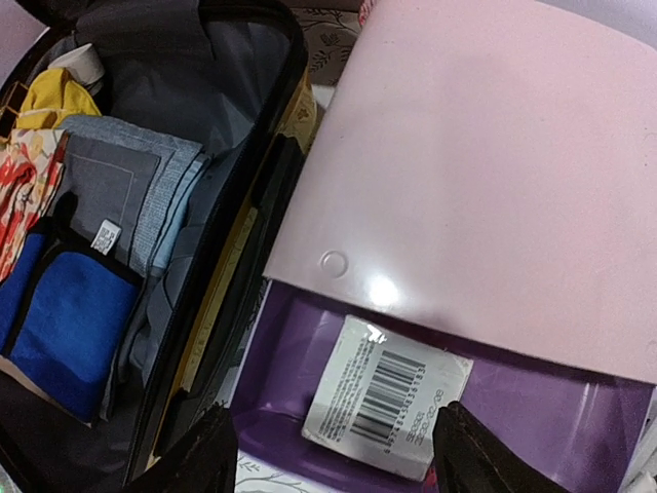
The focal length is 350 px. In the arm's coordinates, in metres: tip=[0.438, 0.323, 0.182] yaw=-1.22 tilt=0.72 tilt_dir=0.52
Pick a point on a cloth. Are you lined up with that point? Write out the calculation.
Cloth: pixel (55, 98)
Where the gripper would land if it went straight down: (349, 400)
Offset right in the picture ≈ -0.330 m
Offset up in the picture ≈ 0.272 m
Picture right, in the arm's axes = (cos(yaw), sin(yaw)) = (cos(-1.22), sin(-1.22)) = (0.344, -0.939)
Picture up, in the arm's axes = (-sin(yaw), cos(yaw)) = (0.939, 0.344)
Move = offset right * picture right + offset up * picture up = -0.330 * (0.344, -0.939) + 0.272 * (0.939, 0.344) = (0.142, 0.403) m
Goal = tip + move = (0.438, 0.323) + (0.142, 0.403) = (0.580, 0.726) m
Length of the move = sqrt(0.142^2 + 0.403^2) = 0.427 m
Lined up (within 0.02 m)? 0.427 >= 0.02, so no
